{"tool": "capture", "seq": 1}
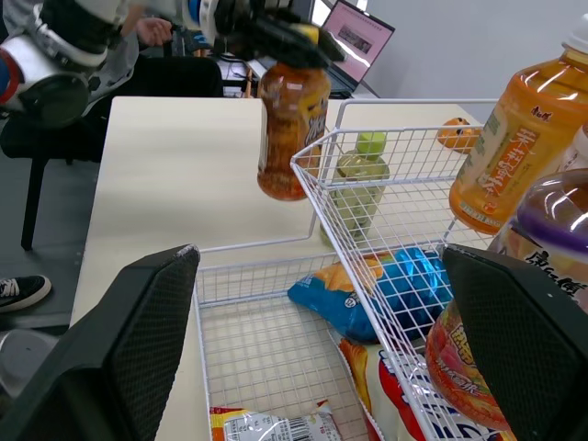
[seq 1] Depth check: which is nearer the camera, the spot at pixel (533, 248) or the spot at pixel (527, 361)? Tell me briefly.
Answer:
The spot at pixel (527, 361) is closest.
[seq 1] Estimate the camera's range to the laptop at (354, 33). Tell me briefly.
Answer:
Looks like 1138 mm.
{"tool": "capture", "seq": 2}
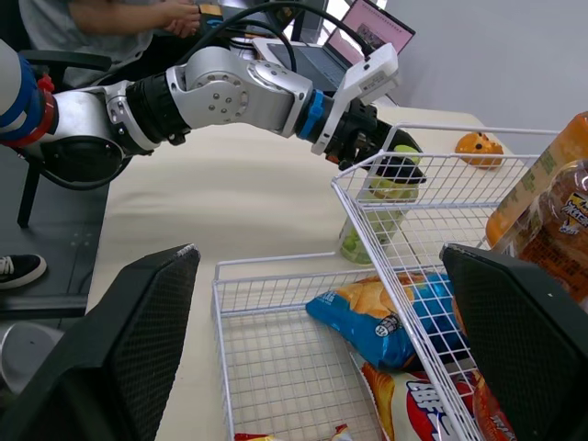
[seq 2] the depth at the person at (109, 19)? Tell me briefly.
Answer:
Its depth is about 912 mm.
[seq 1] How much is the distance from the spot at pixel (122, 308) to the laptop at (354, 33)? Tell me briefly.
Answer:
Somewhere around 1256 mm.
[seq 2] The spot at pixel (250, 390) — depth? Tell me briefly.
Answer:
I'd estimate 311 mm.
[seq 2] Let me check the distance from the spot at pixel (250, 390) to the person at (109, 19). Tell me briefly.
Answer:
Looks like 997 mm.
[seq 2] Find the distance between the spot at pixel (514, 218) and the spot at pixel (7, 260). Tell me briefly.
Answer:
Somewhere around 1192 mm.
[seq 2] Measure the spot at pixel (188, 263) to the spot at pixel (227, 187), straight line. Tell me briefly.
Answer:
~398 mm
